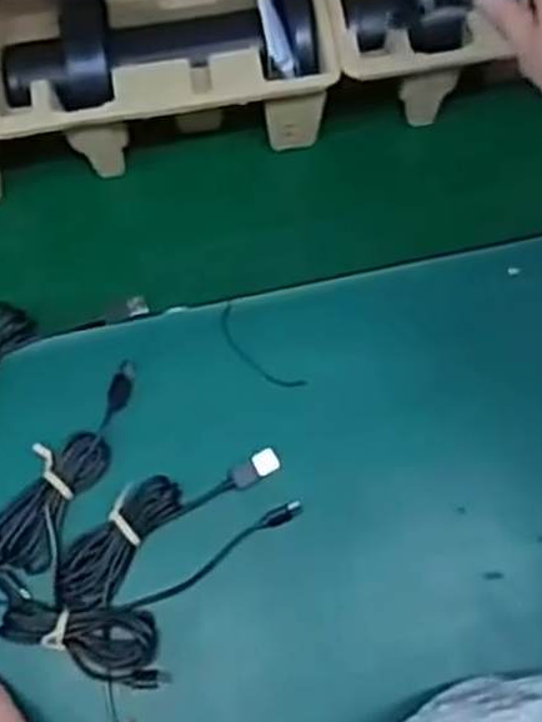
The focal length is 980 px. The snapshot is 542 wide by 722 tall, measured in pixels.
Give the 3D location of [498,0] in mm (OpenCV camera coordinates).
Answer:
(115, -181, 475)

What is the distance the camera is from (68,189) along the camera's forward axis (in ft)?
2.313

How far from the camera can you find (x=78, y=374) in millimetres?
638

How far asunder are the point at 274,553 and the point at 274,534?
0.012 m

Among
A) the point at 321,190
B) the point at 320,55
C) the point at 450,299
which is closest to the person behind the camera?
the point at 320,55

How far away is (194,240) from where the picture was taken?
2.434 ft

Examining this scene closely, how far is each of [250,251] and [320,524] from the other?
23.3 centimetres

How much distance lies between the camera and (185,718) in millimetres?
601

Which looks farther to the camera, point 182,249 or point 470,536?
point 182,249

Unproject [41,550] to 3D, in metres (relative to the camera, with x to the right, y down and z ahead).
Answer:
(-0.141, 0.116, 0.617)

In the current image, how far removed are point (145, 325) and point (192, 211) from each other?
12.6 cm

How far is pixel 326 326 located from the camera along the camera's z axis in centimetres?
66.0

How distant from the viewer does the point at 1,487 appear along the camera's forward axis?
0.624 m

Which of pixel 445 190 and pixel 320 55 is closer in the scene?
pixel 320 55

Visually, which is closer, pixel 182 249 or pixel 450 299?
pixel 450 299

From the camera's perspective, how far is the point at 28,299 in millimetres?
733

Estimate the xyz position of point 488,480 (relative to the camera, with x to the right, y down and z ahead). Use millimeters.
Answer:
(145, 79, 656)

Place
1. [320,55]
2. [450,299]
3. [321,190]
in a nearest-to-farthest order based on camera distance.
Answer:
[320,55]
[450,299]
[321,190]

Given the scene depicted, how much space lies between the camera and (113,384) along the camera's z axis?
0.636 m

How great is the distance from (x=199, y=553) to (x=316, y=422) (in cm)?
11.1

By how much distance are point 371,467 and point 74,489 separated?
0.622 ft

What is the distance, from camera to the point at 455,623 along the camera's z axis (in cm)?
61.3

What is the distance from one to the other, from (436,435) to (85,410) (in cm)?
23.3
